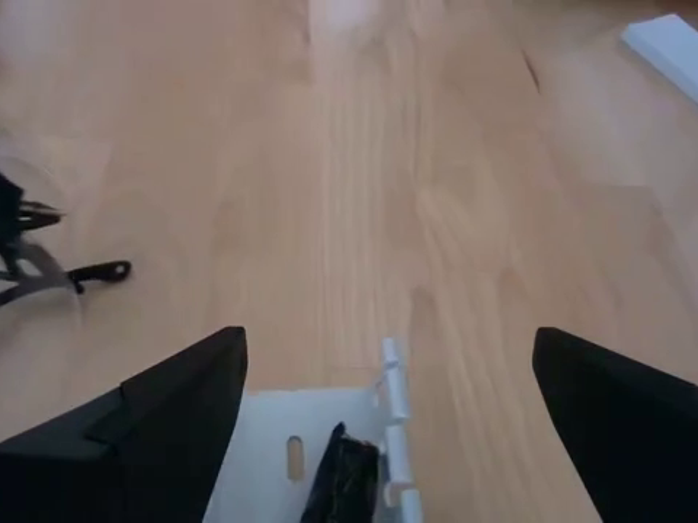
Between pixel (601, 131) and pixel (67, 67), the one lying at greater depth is pixel (601, 131).
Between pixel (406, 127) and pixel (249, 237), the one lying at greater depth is pixel (406, 127).
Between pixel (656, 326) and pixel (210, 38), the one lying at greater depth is pixel (210, 38).
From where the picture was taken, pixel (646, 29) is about 29.9 centimetres away.
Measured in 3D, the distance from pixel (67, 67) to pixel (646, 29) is 33.4 centimetres.
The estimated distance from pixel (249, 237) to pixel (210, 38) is 11.5 centimetres.
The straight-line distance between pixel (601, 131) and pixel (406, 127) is 10.8 centimetres.
